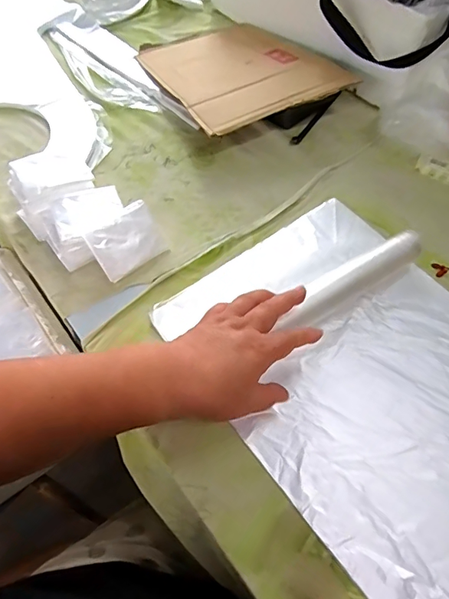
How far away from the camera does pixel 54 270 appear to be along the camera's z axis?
0.531 meters

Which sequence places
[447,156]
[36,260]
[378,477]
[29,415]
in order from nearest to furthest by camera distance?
1. [29,415]
2. [378,477]
3. [36,260]
4. [447,156]

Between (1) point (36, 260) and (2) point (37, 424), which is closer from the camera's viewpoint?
(2) point (37, 424)

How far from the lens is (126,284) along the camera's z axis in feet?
1.710

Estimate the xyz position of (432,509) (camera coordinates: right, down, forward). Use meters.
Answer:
(0.192, 0.194, 0.398)

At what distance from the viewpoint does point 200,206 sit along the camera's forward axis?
58.9 centimetres

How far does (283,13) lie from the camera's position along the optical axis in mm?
889

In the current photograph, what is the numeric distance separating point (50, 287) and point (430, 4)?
2.040ft

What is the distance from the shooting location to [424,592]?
1.188 feet

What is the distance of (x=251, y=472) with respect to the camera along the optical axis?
1.345ft

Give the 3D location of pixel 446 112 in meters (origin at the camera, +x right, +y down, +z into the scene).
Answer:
(0.320, -0.270, 0.622)

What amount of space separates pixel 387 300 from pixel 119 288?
0.318 meters

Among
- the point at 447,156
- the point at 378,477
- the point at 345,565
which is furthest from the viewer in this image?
the point at 447,156

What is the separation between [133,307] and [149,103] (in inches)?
15.24

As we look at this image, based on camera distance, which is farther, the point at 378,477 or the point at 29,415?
the point at 378,477

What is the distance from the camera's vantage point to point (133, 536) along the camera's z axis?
0.474m

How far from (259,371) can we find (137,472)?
199 mm

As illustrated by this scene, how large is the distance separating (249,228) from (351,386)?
0.238 metres

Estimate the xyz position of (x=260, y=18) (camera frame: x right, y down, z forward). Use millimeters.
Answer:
(75, -587, 903)

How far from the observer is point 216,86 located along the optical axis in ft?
2.166

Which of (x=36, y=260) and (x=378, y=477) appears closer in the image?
(x=378, y=477)

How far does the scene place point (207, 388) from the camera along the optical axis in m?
0.344
